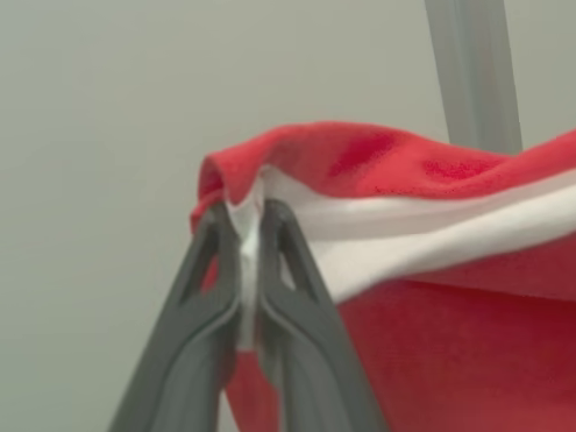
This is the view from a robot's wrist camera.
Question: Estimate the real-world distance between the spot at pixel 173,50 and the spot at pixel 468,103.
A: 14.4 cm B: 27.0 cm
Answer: B: 27.0 cm

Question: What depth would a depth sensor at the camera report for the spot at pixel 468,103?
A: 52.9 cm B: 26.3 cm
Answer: A: 52.9 cm

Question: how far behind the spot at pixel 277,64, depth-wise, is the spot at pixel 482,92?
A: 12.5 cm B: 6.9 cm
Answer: B: 6.9 cm

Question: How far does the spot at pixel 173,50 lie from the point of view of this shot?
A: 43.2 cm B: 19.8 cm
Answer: A: 43.2 cm

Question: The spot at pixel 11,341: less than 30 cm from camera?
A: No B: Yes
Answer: A: No

